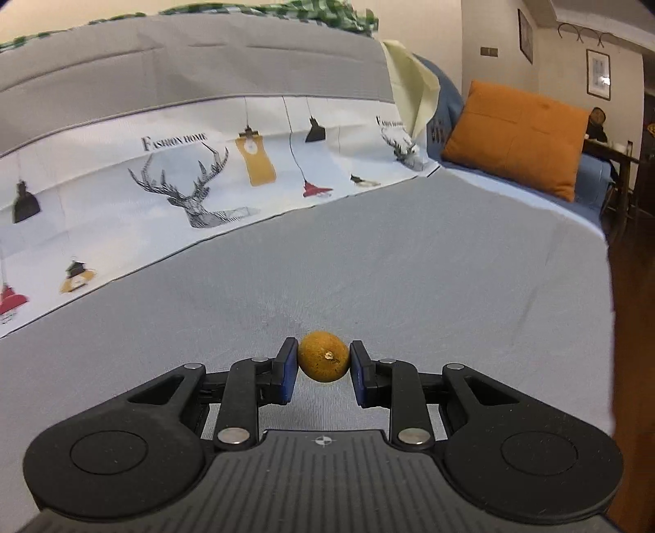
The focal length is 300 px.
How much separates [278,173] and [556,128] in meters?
0.93

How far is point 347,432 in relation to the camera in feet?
0.20

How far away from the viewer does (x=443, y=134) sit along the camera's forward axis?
1.02m

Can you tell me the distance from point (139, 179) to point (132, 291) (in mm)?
223

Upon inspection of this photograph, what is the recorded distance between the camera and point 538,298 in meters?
0.30

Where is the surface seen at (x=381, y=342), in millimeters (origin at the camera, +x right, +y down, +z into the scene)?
(48, 57, 255)

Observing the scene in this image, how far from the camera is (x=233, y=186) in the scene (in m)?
0.53

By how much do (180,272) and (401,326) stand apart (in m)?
0.27

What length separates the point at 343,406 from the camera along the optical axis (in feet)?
0.66

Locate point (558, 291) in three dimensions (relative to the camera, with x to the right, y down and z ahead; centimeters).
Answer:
(30.2, 2.1, 31.3)

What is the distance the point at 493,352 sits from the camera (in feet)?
0.78

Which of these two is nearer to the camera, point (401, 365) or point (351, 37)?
point (401, 365)

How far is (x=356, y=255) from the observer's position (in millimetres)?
389

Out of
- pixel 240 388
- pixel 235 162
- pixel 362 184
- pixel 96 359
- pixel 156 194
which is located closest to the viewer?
pixel 240 388

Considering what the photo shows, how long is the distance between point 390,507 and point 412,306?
271 mm

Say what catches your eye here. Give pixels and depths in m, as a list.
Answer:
- orange cushion [520, 135]: 0.805 m
- small round orange fruit [324, 357]: 0.123 m
- grey cloth [409, 266]: 0.367 m

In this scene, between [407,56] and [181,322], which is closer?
[181,322]

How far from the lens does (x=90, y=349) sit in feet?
0.75
